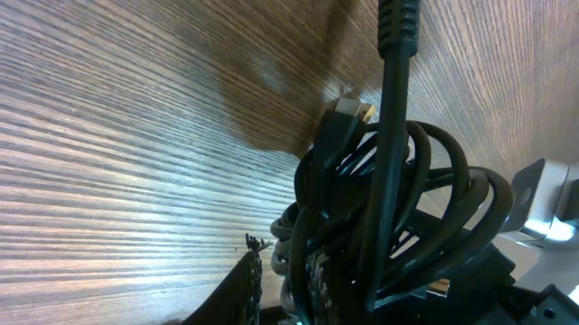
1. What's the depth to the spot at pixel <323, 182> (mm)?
147 mm
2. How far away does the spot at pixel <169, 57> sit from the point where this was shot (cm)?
11 cm
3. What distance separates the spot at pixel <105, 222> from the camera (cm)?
15 cm
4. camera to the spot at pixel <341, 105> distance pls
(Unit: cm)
16 cm
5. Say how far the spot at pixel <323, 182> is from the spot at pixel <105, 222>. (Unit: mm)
117 mm
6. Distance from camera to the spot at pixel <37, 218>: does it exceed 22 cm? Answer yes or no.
no
